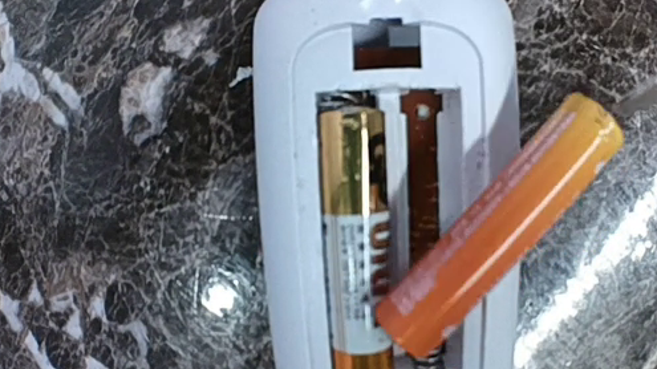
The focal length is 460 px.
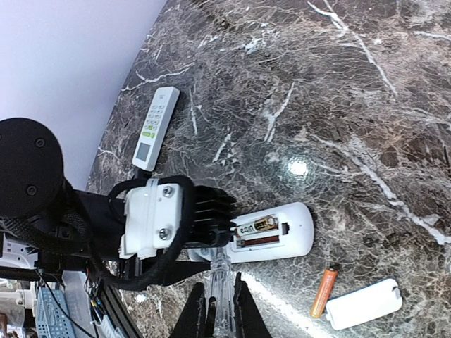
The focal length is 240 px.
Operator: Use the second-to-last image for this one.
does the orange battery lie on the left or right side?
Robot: right
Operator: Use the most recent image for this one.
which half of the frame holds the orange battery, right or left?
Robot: right
